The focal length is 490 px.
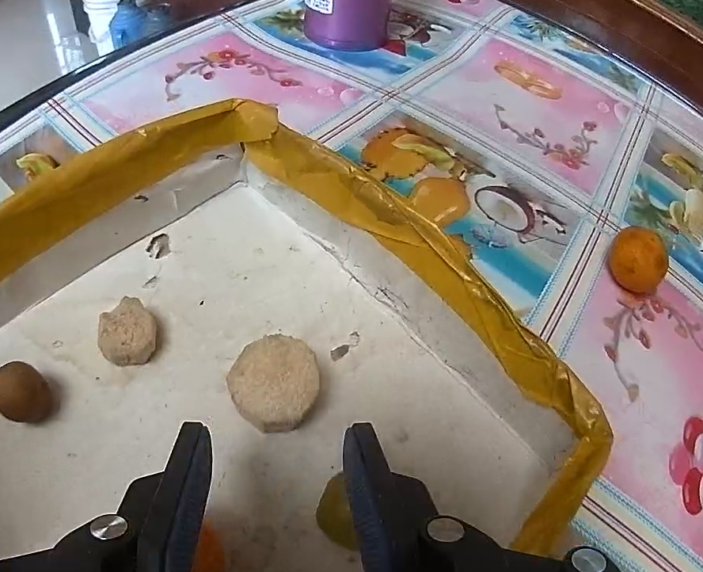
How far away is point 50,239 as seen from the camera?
0.155 metres

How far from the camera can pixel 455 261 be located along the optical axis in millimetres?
155

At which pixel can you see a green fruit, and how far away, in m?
(332, 509), 0.134 m

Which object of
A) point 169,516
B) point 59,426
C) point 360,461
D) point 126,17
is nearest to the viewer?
point 169,516

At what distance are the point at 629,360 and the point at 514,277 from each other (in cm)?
6.6

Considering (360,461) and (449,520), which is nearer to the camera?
(449,520)

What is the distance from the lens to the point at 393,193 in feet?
0.532

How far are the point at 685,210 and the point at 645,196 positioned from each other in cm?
3.7

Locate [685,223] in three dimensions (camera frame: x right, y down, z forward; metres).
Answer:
(0.220, -0.042, 0.262)

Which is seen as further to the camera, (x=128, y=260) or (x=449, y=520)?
(x=128, y=260)

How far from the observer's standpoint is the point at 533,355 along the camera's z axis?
0.472 feet

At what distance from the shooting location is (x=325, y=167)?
17.0 cm

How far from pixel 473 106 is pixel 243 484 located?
0.260m

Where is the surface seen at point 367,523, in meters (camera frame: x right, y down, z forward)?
(0.004, 0.046, 0.087)

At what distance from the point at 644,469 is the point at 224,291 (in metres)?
0.184

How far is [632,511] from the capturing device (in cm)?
15.0

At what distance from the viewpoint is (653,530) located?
0.146m

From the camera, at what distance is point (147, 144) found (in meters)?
0.164
